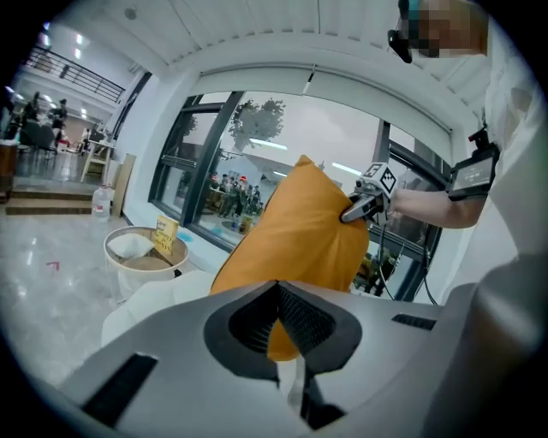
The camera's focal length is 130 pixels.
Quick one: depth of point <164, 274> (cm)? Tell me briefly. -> Somewhere near 55 cm.
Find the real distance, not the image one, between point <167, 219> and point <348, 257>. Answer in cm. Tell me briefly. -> Around 93 cm, point to point.
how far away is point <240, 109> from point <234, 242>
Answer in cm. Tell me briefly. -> Just about 155 cm.
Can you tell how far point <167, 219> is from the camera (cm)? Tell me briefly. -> Maybe 67 cm.
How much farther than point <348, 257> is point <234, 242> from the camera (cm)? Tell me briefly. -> Just about 106 cm.
